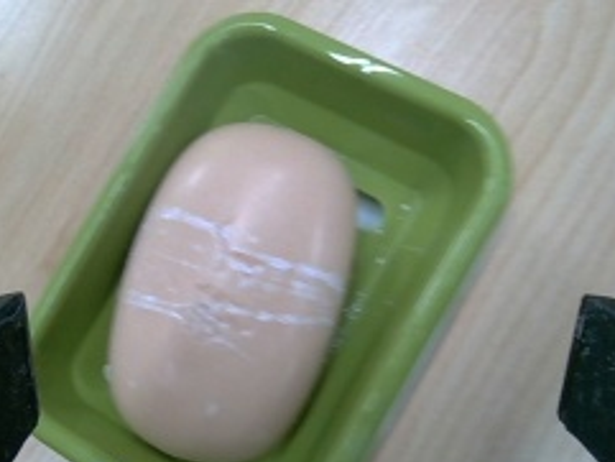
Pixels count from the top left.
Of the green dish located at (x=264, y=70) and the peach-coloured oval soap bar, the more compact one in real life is the peach-coloured oval soap bar.
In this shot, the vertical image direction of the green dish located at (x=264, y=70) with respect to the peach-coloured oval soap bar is up.
